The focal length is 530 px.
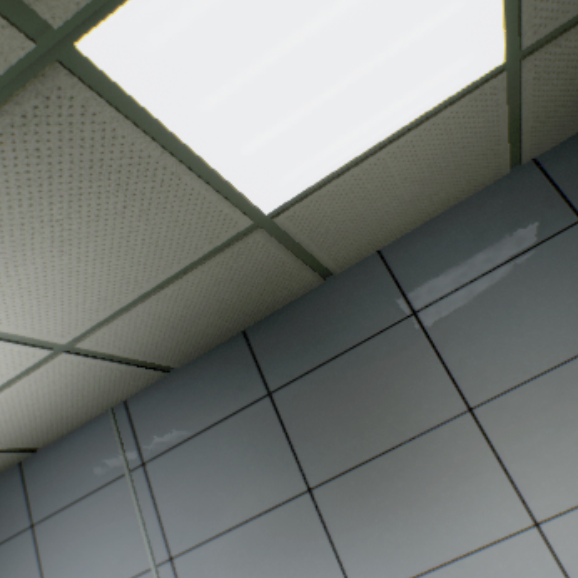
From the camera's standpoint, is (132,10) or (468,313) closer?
(132,10)

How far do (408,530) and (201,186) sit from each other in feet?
5.46

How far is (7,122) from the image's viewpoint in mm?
1206

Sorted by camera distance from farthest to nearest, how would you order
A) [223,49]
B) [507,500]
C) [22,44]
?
[507,500], [223,49], [22,44]

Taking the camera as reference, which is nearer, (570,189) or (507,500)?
(507,500)

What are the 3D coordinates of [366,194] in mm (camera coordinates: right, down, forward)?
(310, -377, 2129)

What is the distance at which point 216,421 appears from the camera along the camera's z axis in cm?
275

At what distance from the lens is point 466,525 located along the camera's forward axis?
2193 millimetres

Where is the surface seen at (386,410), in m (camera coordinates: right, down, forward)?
(0.44, 0.55, 2.43)

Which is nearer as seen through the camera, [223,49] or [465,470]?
[223,49]

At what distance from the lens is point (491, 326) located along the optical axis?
92.4 inches

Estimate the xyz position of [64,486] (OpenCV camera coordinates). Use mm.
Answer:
(-1267, 1115, 3012)

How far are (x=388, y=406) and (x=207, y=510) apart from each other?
1.04 meters

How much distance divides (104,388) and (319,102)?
6.20ft

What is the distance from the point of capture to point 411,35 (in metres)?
1.48

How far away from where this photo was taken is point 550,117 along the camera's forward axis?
7.21 feet

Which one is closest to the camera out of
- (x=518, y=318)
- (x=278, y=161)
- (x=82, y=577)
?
(x=278, y=161)

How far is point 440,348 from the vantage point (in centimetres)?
241

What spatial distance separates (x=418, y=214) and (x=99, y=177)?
1.51 meters

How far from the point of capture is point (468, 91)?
1.83 metres

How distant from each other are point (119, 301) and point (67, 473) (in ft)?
4.94

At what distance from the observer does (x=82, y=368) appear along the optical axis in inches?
96.1

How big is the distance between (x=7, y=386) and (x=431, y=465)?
1867 mm
